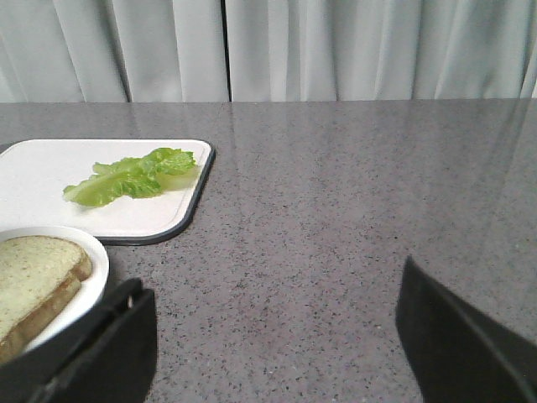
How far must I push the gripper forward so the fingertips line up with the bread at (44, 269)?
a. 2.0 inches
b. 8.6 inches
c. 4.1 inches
b
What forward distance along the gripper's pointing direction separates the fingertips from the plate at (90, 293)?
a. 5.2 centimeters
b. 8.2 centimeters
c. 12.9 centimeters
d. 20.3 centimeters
d
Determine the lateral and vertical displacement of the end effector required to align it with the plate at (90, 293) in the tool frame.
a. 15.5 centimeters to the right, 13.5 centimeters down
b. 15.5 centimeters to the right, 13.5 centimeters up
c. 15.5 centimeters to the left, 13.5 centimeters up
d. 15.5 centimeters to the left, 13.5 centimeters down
d
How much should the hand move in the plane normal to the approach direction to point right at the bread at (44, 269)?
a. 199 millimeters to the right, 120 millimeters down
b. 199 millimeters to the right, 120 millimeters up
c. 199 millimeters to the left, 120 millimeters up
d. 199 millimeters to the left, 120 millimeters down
d
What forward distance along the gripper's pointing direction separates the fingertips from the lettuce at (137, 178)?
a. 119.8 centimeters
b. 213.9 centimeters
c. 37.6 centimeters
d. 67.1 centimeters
c
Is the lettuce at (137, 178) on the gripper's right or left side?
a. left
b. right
a
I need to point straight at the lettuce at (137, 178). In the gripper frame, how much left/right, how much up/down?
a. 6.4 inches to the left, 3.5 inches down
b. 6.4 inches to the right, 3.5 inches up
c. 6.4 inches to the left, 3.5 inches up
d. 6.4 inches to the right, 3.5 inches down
a
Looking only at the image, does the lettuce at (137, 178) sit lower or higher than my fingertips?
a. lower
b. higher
b
